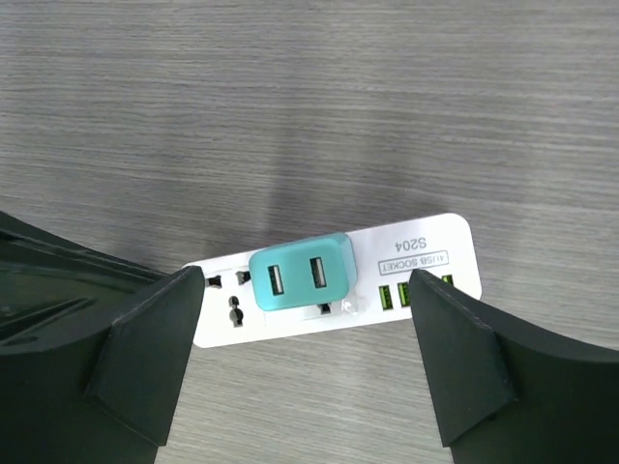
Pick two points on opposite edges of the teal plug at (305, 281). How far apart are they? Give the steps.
Physical span ≈ 2.8 cm
Edge pixels: (297, 242), (310, 304)
Span in the image = √((310 - 297)² + (304 - 242)²) = 63 px
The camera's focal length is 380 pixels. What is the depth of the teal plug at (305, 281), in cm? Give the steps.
Depth = focal length · physical span / span in the image = 380 · 2.8 / 63 = 16.9 cm
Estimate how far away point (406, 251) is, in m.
0.19
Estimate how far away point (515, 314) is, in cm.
20.8
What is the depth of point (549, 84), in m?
0.20
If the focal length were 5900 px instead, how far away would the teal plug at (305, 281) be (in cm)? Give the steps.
Depth = focal length · physical span / span in the image = 5900 · 2.8 / 63 = 262.2 cm
